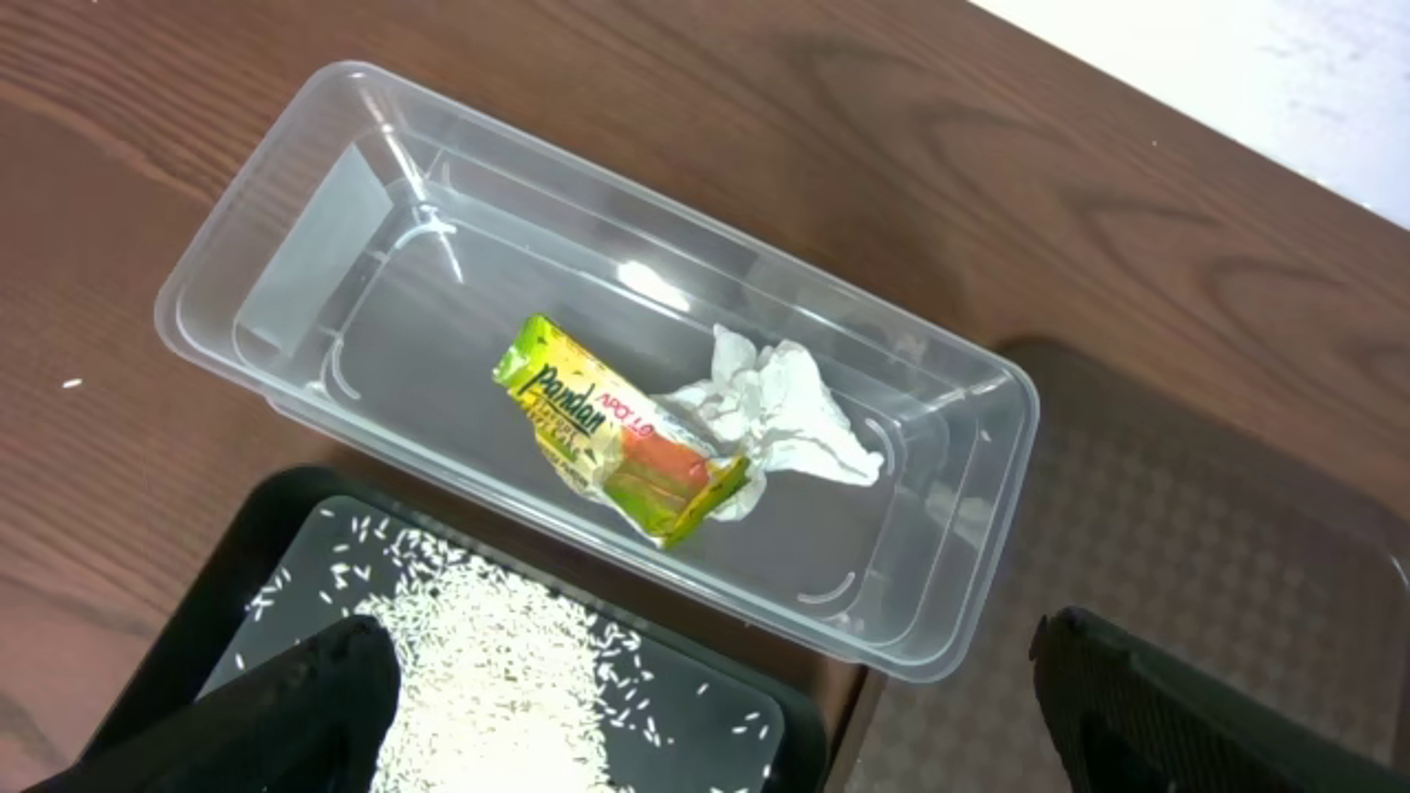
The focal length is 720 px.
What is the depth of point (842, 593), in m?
0.36
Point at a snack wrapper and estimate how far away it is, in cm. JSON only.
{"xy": [628, 459], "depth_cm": 33.5}
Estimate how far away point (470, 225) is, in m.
0.38
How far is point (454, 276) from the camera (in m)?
0.37
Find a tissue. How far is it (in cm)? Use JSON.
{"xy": [765, 410], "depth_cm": 33.9}
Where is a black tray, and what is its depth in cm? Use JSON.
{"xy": [188, 664], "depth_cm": 30.2}
